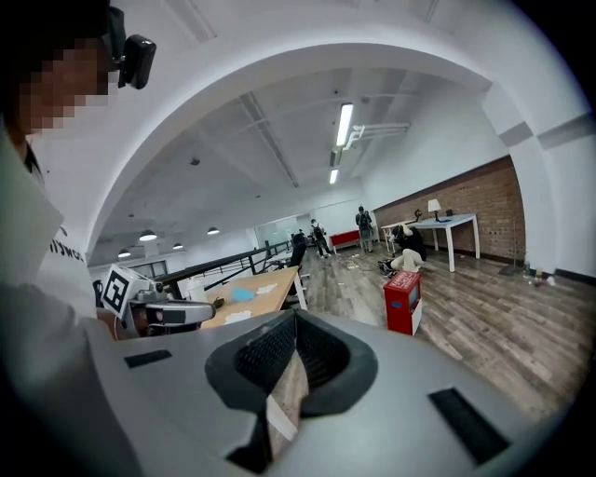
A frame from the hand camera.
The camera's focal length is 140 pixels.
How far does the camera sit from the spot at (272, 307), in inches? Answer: Its depth is about 24.1 in.
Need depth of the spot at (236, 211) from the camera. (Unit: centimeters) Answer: Somewhere near 600.1 cm.
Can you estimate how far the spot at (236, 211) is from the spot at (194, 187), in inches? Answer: It comes to 87.2 in.
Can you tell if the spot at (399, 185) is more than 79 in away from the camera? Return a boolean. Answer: True
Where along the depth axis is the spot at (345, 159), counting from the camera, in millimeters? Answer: Around 3439 mm.
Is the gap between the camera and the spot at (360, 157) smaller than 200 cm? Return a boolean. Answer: False
